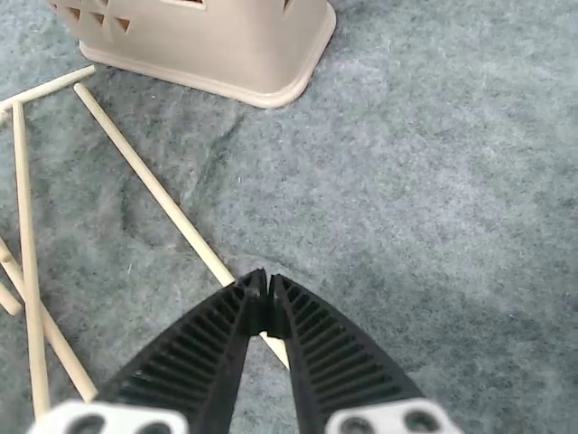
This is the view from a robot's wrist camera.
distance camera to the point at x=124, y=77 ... 9in.
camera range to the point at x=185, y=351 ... 4in.
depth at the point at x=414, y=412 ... 3in.
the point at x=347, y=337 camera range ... 4in.
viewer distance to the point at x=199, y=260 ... 7in.
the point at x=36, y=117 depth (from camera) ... 9in.
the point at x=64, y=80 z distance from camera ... 9in.
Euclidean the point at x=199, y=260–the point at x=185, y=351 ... 4in.
